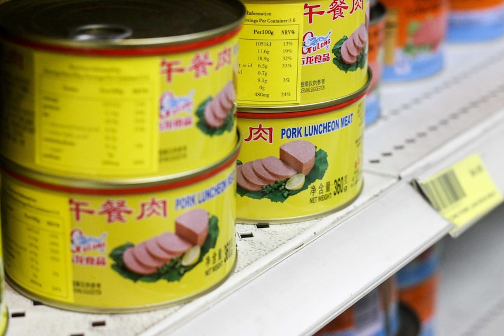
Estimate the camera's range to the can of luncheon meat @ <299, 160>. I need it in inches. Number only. 24
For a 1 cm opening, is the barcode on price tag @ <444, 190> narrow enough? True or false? False
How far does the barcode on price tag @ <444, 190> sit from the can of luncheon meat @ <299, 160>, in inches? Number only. 5
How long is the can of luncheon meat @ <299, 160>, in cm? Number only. 9
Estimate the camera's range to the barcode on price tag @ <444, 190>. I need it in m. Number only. 0.70
